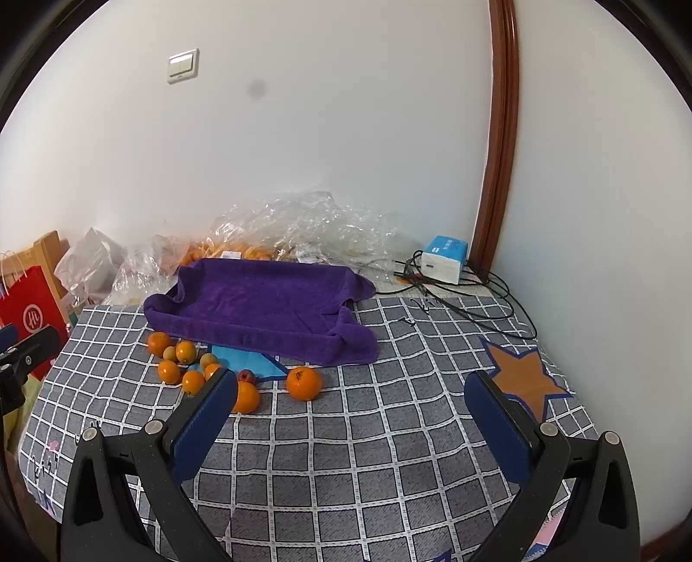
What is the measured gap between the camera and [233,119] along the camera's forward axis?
0.483m

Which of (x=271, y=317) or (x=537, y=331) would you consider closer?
(x=271, y=317)

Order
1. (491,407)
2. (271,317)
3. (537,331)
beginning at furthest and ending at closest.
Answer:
(537,331), (271,317), (491,407)

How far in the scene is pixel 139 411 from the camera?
237 millimetres

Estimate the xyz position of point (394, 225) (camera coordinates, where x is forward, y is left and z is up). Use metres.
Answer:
(0.589, -0.097, 0.157)

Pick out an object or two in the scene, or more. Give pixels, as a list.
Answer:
- fruits (207, 368)

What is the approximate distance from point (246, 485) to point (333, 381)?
0.172 meters

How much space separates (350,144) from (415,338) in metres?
0.454

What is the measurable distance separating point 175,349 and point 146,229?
19.83 inches

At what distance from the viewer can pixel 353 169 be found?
0.581 m

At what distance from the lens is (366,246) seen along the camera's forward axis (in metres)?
0.595

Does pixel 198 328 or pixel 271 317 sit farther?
pixel 271 317

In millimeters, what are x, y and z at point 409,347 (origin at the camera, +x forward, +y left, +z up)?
(379, -84, -78)

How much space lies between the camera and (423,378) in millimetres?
329

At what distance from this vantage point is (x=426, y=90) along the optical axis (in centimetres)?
48.4

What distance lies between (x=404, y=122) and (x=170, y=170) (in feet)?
1.967

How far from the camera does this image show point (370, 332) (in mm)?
370

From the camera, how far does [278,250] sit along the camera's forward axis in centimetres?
56.8
